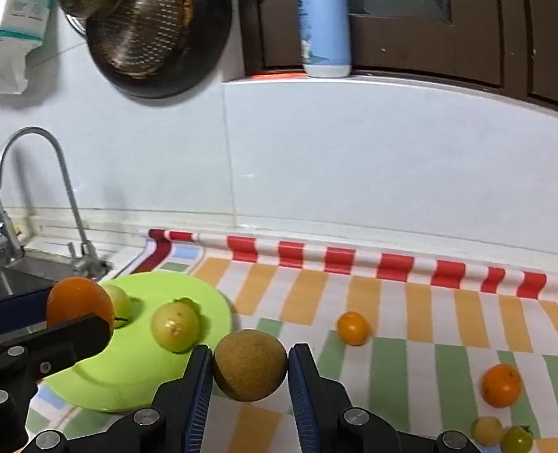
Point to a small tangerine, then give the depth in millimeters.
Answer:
(352,328), 311 millimeters

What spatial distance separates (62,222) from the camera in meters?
0.565

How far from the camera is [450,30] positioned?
0.342 m

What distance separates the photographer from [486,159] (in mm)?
341

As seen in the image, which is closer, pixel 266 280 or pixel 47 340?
pixel 47 340

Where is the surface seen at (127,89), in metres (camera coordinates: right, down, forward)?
(-0.203, -0.195, 0.401)

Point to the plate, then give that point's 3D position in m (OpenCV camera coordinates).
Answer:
(104,379), at (-0.166, 0.144, 0.264)

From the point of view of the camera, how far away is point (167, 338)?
28.5 centimetres

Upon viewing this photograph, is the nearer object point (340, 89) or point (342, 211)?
point (340, 89)

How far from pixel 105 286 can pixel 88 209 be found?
276 millimetres

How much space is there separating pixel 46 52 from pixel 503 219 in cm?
74.8

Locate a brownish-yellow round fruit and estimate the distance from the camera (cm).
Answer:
(249,366), 10.4 cm

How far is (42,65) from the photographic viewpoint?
432 millimetres

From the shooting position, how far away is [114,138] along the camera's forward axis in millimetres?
464

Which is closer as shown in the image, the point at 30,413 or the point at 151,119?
the point at 30,413

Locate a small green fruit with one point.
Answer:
(517, 440)

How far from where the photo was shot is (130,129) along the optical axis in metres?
0.451

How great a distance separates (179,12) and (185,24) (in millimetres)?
18

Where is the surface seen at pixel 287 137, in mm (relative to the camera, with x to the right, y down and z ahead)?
(12, -109, 403)

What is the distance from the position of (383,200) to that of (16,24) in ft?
1.928

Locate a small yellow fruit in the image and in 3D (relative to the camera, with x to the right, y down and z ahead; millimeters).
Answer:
[488, 431], at (174, 155, 192)

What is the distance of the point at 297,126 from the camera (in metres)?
0.393
